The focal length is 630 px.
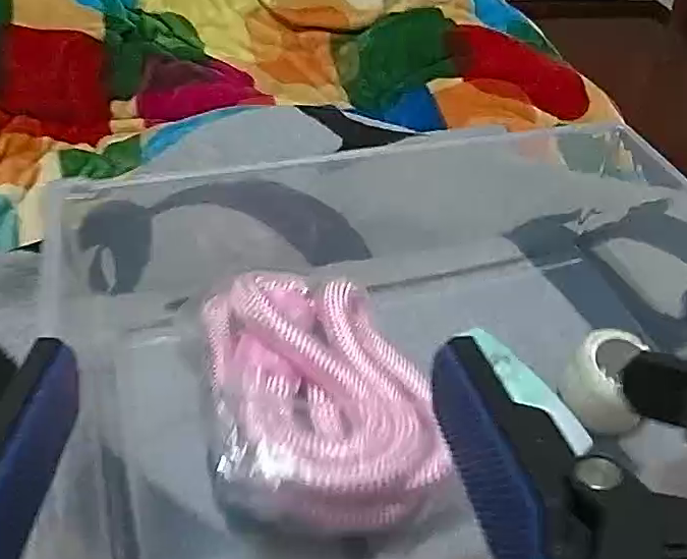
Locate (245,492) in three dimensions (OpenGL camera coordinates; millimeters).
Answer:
(-25, -59, -164)

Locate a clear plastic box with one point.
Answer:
[462, 167]

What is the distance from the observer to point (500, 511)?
89 millimetres

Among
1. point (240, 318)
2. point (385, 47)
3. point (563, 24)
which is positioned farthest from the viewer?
point (563, 24)

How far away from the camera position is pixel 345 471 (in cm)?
17.2

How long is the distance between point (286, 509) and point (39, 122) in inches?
21.01

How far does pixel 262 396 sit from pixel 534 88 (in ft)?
1.851

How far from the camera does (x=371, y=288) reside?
28.8cm

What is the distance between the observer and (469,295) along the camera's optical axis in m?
0.291

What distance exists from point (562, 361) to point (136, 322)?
185mm

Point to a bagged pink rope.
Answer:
[325,406]

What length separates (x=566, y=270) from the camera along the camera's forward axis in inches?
12.18

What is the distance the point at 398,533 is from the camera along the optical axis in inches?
8.04

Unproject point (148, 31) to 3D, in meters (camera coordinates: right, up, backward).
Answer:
(-0.221, 0.283, -0.651)

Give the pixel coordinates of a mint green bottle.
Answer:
(528, 396)

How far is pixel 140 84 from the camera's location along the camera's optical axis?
0.624 m

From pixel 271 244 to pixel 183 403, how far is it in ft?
0.237

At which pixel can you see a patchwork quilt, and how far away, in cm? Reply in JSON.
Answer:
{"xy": [157, 80], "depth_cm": 63.0}

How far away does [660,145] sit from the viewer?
1.564 metres

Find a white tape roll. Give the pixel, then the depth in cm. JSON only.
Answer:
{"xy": [599, 381], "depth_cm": 23.0}

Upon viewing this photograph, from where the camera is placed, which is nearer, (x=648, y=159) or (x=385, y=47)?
(x=648, y=159)

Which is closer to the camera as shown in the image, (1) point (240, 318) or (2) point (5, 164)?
(1) point (240, 318)
